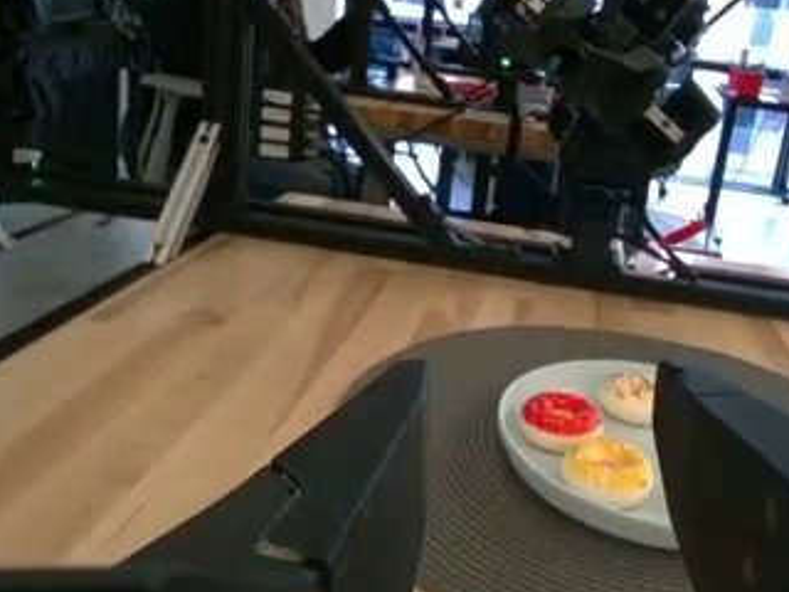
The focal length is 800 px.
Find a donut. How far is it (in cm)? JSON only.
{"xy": [560, 418], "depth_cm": 46.7}
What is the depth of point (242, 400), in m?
0.482
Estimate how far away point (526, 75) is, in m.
0.588
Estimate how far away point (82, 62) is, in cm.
79.7
